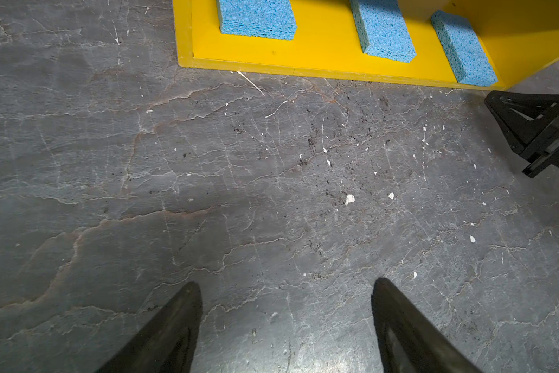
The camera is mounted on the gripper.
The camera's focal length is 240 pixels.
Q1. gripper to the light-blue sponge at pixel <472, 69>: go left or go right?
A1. Right

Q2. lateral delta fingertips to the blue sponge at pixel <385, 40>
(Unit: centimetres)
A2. Right by 12.1 cm

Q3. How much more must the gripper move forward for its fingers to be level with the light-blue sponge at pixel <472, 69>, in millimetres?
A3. 304 mm

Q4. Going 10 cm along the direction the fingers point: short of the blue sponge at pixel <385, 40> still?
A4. Yes

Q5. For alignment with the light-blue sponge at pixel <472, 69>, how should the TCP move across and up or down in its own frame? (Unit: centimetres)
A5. Right by 27.1 cm; up by 4.7 cm

